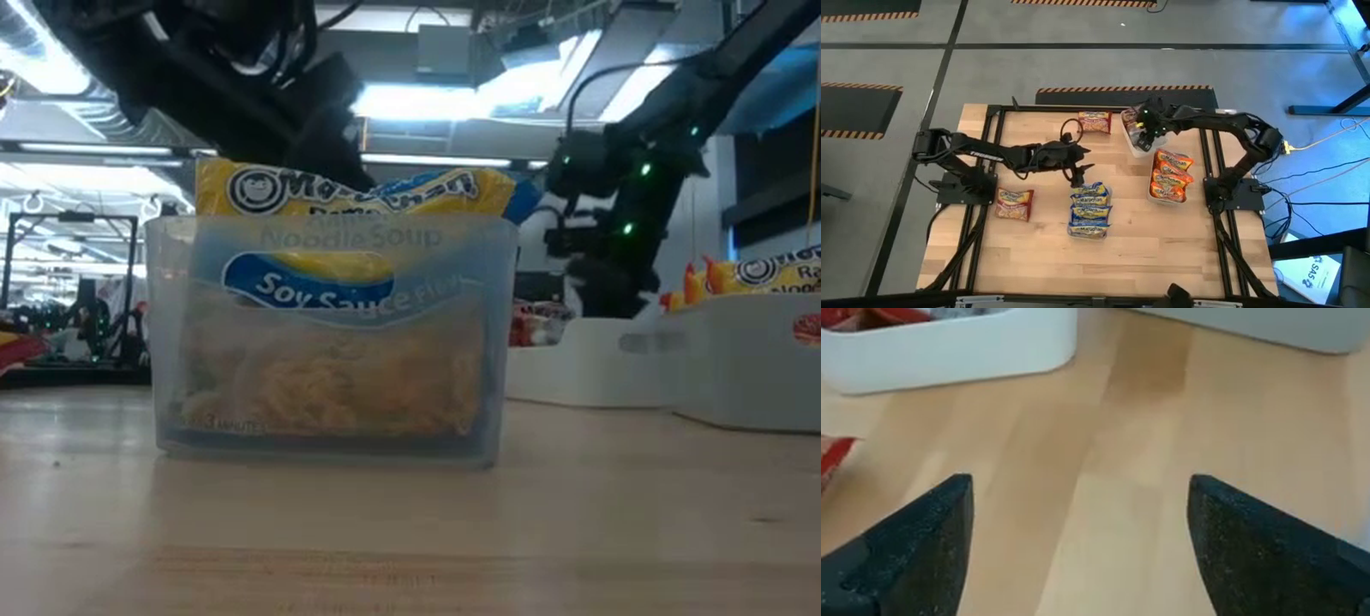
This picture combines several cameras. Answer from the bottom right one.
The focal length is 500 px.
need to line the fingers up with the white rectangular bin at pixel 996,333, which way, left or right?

left

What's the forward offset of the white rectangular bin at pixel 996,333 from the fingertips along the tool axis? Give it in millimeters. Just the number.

204

